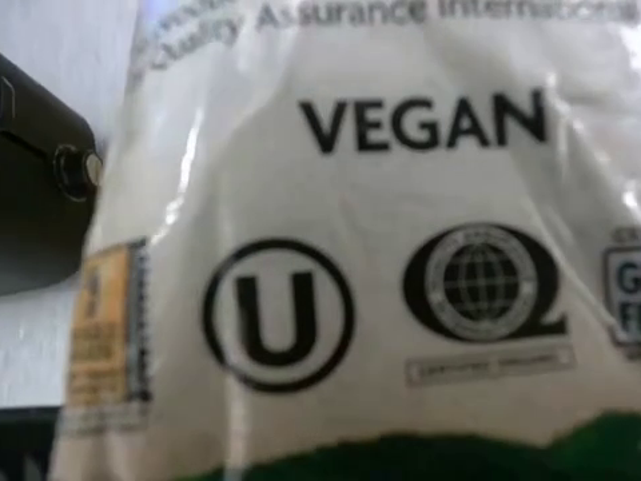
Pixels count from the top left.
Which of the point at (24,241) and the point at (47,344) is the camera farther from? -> The point at (47,344)
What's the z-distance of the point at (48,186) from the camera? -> 30.0 cm
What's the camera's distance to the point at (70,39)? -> 41.3 cm
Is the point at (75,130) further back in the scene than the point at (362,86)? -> Yep
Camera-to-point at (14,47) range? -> 41.4 cm
